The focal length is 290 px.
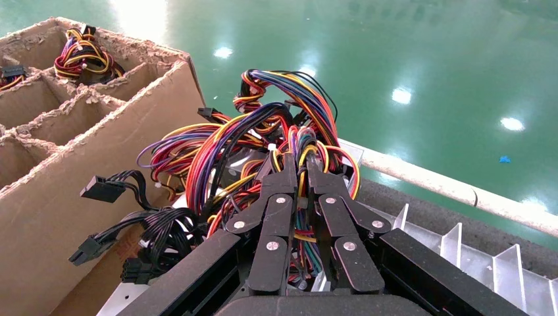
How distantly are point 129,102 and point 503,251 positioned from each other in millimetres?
540

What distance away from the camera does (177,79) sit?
37.2 cm

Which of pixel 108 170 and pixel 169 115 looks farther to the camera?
pixel 169 115

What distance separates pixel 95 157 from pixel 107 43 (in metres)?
0.234

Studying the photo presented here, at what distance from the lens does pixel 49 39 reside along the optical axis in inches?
17.61

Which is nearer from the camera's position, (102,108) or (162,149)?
(162,149)

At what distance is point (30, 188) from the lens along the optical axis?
0.821ft

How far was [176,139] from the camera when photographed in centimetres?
27.0

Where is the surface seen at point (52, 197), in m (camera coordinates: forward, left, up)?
(0.268, 0.215, -0.034)

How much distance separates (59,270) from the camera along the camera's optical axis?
29.0 cm

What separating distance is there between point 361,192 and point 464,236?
0.534 ft

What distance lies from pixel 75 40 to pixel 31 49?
0.248 feet

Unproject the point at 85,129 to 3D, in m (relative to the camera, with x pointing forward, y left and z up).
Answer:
(0.372, 0.256, 0.042)

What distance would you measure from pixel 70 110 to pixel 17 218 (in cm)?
15.6

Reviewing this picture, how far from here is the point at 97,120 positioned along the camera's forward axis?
38.1 centimetres

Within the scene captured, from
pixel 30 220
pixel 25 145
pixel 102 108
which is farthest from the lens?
pixel 102 108

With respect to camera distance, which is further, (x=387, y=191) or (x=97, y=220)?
(x=387, y=191)

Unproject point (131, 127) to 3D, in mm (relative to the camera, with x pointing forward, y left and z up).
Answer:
(328, 171, 39)

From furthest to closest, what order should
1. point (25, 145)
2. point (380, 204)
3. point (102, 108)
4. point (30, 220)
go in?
1. point (380, 204)
2. point (102, 108)
3. point (25, 145)
4. point (30, 220)

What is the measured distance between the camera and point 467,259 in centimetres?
40.7

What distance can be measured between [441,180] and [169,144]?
1.173 ft

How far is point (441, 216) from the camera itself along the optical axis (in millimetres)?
438

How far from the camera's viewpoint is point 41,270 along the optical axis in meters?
0.273
